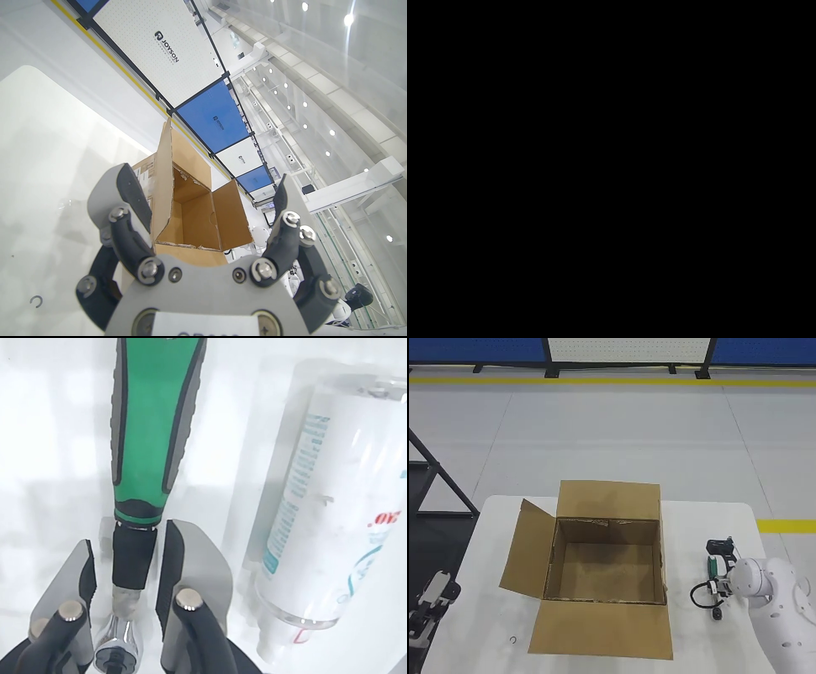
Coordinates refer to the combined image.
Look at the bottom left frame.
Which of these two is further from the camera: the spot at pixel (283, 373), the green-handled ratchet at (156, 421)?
That would be the spot at pixel (283, 373).
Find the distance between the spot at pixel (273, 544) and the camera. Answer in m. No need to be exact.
The spot at pixel (273, 544) sits about 0.13 metres away.
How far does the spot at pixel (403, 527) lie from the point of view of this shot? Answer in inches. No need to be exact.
Roughly 6 inches.
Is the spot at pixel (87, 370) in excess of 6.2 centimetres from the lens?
yep
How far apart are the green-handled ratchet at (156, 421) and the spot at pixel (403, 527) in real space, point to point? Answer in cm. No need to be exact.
Close to 14 centimetres.
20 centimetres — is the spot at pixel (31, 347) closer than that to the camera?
yep
